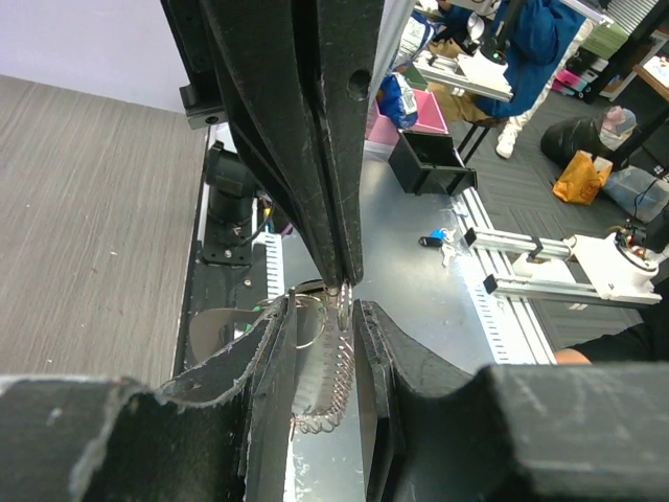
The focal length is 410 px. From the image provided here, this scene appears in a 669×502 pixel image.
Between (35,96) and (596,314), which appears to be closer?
(35,96)

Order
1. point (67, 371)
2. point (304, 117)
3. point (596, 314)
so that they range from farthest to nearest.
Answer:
point (596, 314) → point (67, 371) → point (304, 117)

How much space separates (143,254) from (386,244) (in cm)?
39.3

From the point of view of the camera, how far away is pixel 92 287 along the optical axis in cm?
50.8

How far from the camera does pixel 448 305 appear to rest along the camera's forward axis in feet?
2.25

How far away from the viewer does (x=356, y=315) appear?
0.14 meters

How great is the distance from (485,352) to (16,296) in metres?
0.64

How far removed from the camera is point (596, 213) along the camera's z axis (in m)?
2.78

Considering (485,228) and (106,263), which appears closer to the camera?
(106,263)

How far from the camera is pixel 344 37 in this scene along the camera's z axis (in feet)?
0.39

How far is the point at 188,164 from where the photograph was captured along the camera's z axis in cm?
70.2

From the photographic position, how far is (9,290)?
1.553ft

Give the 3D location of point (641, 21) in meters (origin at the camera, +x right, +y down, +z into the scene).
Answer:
(2.803, -2.123, 3.728)

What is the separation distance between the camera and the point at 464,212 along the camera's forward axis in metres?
0.87

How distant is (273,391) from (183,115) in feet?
2.64

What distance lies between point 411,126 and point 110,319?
0.69 m

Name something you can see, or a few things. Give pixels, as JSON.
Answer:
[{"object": "keyring", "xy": [345, 304]}]

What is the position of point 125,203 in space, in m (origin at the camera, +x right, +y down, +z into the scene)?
(-0.312, -0.074, 0.607)
